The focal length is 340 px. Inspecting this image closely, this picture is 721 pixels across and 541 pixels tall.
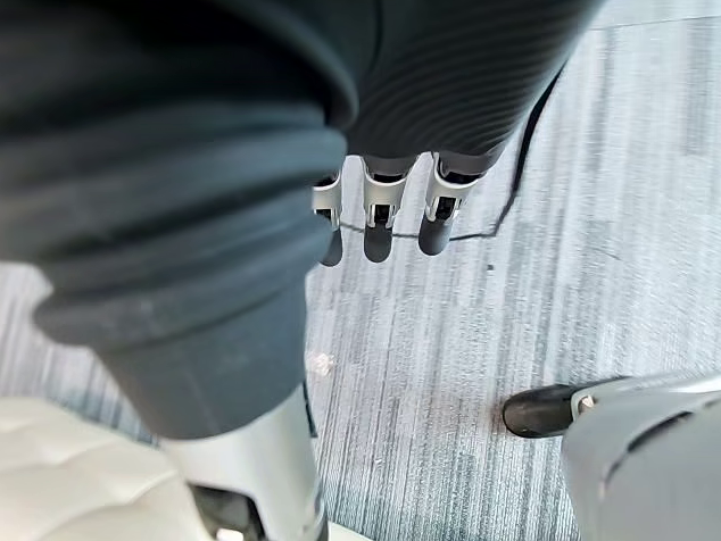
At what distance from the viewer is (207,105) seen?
45 mm

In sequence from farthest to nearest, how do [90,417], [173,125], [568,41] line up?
[90,417]
[568,41]
[173,125]

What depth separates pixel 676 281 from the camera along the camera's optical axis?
46.6 centimetres

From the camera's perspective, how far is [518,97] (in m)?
0.078

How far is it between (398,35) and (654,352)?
579 mm

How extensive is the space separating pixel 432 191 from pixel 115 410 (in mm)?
936

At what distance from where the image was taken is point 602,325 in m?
0.488

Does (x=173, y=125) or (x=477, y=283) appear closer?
(x=173, y=125)

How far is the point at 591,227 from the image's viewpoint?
1.667ft

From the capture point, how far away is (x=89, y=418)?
79.8 cm

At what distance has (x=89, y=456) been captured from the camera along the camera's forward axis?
57.7 cm

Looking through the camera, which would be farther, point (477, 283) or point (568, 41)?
point (477, 283)

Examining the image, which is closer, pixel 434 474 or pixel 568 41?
pixel 568 41

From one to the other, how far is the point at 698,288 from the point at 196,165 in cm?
62.0

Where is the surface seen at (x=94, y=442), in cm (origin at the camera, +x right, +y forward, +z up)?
(-51.2, 63.1, -33.2)

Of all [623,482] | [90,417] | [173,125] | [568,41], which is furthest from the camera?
[90,417]

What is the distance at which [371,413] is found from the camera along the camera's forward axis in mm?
574

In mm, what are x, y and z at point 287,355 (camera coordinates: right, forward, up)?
(-15, 68, -17)

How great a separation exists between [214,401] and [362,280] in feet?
1.807

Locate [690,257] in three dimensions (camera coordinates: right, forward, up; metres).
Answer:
(0.438, 0.464, 0.017)

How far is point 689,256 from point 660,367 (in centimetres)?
15.3

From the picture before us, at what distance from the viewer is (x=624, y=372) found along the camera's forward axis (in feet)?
1.549

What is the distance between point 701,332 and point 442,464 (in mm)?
393
